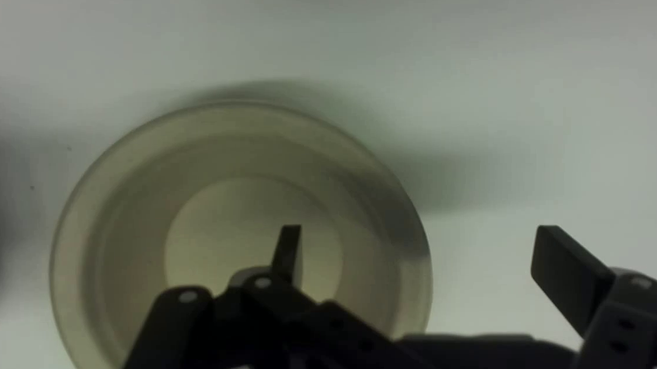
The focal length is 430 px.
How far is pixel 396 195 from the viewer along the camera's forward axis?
0.631 feet

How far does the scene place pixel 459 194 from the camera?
215mm

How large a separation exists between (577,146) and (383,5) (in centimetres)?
11.9

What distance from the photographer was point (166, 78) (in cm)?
19.7

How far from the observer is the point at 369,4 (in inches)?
7.71

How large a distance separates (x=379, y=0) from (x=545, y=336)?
0.20 metres

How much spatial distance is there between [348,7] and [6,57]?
0.506ft

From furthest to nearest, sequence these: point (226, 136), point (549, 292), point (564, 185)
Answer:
point (564, 185), point (226, 136), point (549, 292)

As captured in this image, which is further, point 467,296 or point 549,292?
point 467,296

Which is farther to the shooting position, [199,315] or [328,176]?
[328,176]

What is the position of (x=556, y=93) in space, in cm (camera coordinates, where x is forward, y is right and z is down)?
(20.8, 11.1, -4.4)

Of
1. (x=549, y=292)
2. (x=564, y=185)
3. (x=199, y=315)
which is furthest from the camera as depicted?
(x=564, y=185)

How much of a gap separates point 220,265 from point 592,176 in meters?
0.19

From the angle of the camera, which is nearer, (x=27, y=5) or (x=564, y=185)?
(x=27, y=5)

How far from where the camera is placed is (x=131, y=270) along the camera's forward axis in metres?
0.20

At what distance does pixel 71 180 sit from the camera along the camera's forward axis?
0.20 m

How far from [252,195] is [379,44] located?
0.303ft

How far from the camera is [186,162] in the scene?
0.19 meters

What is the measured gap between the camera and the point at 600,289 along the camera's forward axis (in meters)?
0.12

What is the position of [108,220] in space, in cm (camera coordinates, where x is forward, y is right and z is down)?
(18.5, -9.5, 1.5)

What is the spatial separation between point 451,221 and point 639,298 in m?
0.11

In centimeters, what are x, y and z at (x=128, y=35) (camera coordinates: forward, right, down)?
(19.3, -8.9, -6.7)

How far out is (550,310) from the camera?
0.756 feet
